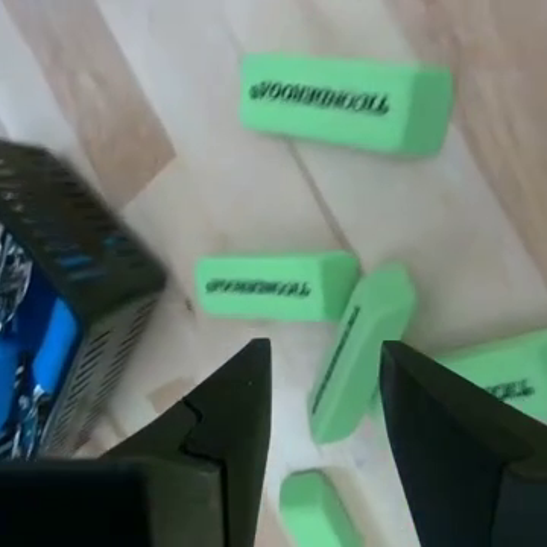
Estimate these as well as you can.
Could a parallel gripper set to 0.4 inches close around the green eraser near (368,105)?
no
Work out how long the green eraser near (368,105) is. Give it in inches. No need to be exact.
2 inches
